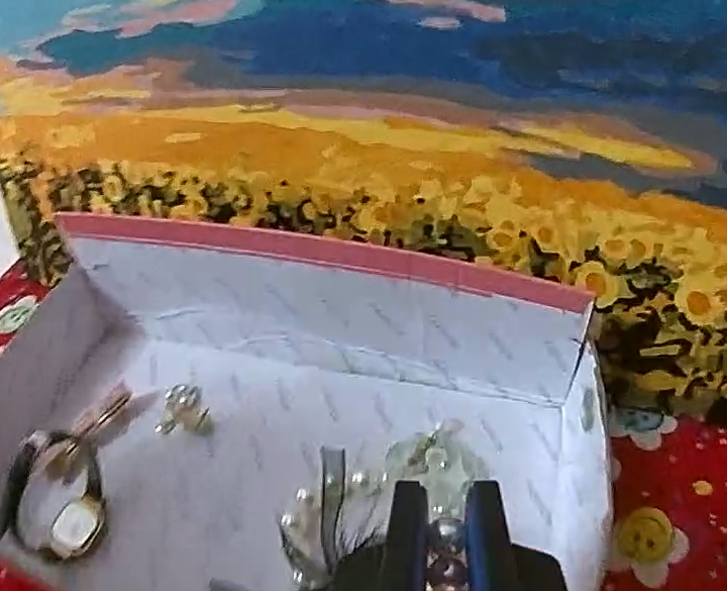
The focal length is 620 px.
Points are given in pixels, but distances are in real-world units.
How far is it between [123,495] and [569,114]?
0.856ft

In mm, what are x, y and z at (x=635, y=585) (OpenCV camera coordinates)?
(112, 121, 220)

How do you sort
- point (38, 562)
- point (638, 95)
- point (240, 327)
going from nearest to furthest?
point (638, 95) → point (38, 562) → point (240, 327)

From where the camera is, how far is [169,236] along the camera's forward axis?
29.0 centimetres

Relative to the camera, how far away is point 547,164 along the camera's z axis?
0.242 m

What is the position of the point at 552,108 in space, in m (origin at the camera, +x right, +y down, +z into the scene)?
(0.073, -0.075, 0.229)

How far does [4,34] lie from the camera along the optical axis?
298 mm

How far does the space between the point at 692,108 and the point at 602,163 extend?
0.044 metres

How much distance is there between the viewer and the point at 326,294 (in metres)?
0.288

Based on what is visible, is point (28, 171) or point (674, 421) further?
point (28, 171)

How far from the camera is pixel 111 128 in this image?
310 mm

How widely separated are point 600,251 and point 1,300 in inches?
15.58

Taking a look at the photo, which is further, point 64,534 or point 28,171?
point 28,171

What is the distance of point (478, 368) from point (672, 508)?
0.115m

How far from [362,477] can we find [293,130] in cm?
15.8

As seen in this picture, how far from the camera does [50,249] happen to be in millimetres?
382

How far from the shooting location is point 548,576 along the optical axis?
0.277ft

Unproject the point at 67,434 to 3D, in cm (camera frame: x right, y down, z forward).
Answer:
(-12.8, 5.6, 23.8)

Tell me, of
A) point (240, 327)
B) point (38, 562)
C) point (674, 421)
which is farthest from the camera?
point (240, 327)

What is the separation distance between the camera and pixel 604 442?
0.218 m

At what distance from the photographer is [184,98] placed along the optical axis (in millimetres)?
285

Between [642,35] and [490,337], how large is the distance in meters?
0.145
